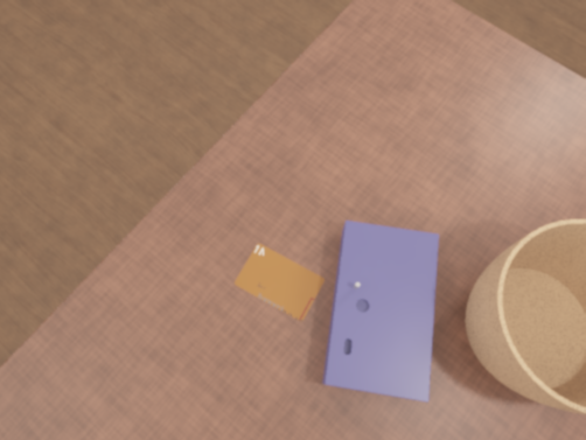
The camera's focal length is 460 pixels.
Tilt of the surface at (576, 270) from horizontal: 78 deg
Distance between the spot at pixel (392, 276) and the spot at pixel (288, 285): 11 centimetres
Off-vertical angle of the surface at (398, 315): 90 deg
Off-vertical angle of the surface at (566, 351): 90 deg
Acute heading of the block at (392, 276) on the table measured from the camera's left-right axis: 81 deg
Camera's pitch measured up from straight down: 19 deg
